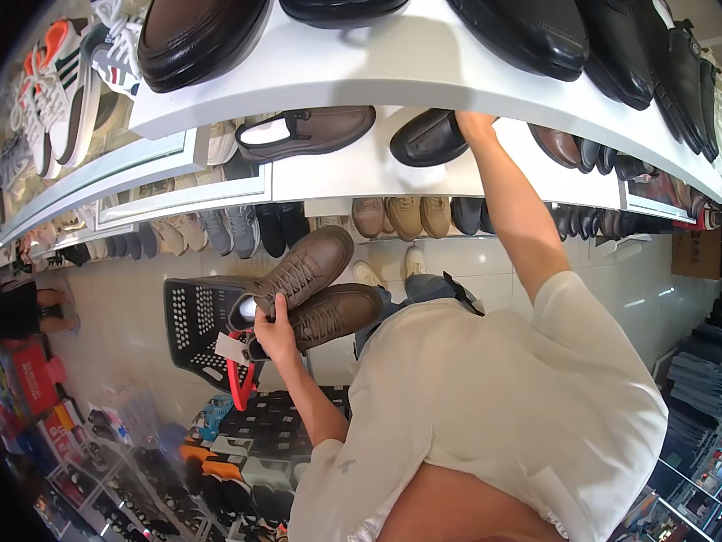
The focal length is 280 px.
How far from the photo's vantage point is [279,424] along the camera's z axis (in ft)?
3.636

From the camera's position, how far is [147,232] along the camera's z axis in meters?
0.972

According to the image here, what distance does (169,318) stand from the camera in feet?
2.964

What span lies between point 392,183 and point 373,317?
0.266 meters

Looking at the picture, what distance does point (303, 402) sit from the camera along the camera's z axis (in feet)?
1.378

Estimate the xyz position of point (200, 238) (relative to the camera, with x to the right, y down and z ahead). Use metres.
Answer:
(-0.665, -0.129, 1.008)

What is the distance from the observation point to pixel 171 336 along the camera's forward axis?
0.912 metres

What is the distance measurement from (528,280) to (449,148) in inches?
9.96

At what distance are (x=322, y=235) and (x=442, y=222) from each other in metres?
0.492

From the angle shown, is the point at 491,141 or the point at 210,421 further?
the point at 210,421

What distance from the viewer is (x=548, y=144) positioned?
49.9 cm

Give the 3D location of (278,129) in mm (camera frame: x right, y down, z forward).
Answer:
(-153, -253, 440)

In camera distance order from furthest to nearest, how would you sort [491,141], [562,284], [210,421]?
[210,421]
[491,141]
[562,284]

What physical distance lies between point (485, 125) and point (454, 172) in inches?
7.72

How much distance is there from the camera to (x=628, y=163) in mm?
472

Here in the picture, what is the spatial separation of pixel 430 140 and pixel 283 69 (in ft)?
1.065

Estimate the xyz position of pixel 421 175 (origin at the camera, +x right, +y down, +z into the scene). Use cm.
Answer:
(12.0, -19.2, 52.8)

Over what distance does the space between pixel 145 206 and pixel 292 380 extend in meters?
0.655

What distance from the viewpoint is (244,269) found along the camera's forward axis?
4.432 feet

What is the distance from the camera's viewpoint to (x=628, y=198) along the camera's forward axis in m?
0.536

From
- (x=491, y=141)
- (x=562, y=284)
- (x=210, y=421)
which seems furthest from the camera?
(x=210, y=421)
